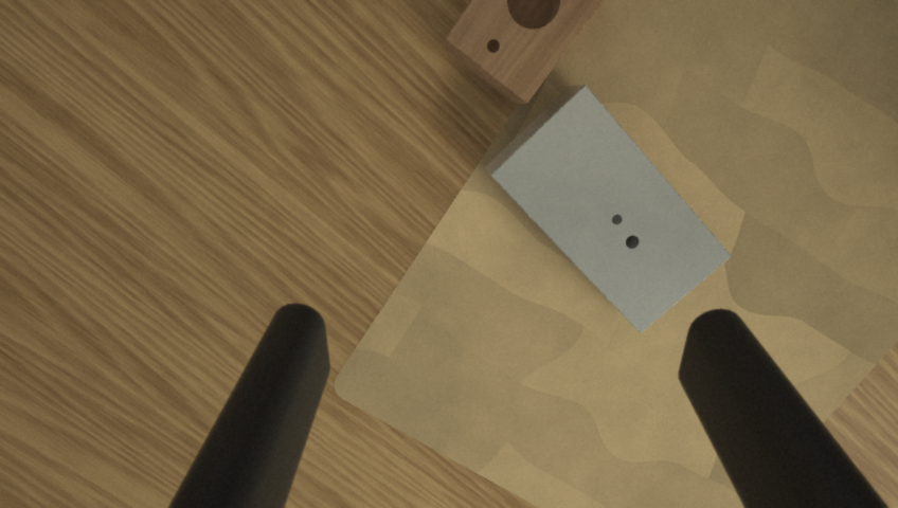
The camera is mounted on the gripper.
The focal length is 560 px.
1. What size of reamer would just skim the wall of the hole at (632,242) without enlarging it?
about 0.007 metres
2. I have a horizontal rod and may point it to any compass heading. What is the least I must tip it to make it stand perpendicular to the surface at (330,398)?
about 90°
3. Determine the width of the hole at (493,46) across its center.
about 0.006 metres
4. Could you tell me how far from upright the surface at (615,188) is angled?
about 90°
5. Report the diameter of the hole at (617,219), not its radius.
about 0.005 metres
